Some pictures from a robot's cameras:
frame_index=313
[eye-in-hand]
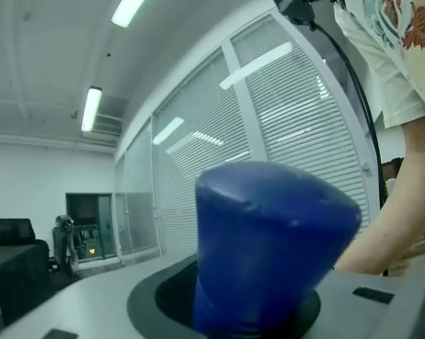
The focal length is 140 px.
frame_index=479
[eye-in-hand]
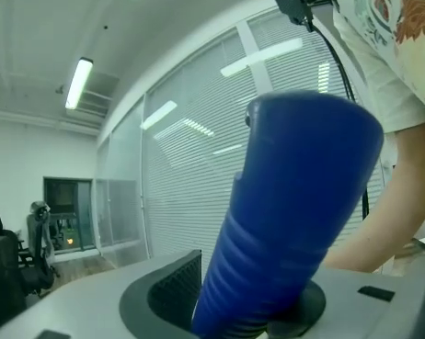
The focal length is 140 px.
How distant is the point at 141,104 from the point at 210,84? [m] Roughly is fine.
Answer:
1.1
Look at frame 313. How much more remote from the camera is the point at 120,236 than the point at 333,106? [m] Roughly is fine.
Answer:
2.4
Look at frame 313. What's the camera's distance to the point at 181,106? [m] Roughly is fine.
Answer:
1.4
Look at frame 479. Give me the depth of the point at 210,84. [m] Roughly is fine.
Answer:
1.0
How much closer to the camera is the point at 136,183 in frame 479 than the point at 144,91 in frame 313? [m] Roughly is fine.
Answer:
0.8
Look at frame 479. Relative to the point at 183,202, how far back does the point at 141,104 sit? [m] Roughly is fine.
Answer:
0.6
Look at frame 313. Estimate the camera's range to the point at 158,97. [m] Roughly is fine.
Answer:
1.7
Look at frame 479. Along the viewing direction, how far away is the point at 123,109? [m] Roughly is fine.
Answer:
2.0
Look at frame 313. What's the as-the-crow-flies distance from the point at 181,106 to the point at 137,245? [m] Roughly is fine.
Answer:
2.2
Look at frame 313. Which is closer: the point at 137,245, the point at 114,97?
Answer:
point at 137,245
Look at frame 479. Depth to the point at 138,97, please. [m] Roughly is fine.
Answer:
1.7
